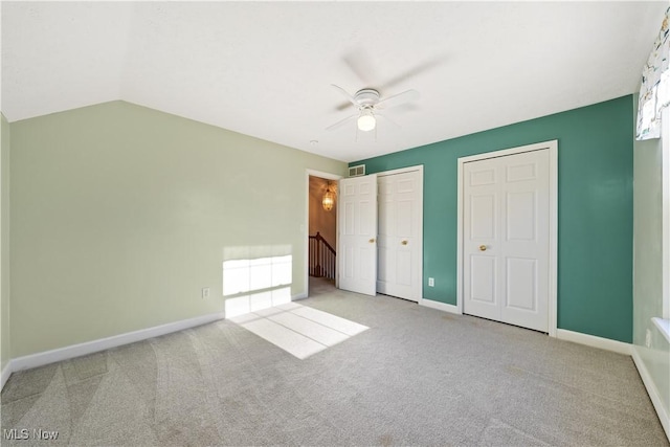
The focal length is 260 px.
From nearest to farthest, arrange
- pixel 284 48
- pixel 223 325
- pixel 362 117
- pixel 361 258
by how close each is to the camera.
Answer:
1. pixel 284 48
2. pixel 362 117
3. pixel 223 325
4. pixel 361 258

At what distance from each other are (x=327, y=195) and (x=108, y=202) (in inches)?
185

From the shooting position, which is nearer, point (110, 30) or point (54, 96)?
point (110, 30)

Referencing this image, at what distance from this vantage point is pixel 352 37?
175 centimetres

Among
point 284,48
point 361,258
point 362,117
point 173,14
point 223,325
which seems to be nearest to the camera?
point 173,14

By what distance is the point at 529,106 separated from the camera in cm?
278

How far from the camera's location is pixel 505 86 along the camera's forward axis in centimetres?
238

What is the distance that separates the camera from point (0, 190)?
79.8 inches

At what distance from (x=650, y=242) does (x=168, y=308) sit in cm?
453

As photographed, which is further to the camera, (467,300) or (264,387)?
(467,300)

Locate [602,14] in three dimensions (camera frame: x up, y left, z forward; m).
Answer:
(1.24, -1.59, 1.55)

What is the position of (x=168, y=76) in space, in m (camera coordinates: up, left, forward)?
(1.26, 1.43, 2.24)

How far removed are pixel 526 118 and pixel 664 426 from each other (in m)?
2.93

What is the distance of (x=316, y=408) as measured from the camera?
1.77 metres

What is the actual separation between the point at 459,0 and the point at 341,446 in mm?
2595

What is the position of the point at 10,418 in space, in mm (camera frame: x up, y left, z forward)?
(-1244, 2070, 1665)

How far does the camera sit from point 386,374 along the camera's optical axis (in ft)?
7.19

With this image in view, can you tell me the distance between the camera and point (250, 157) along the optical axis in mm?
3742

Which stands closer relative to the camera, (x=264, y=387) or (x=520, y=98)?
(x=264, y=387)

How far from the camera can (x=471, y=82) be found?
2301 millimetres

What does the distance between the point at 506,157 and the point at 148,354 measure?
179 inches

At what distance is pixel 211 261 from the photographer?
3359 mm

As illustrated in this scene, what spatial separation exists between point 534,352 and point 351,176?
3787 mm
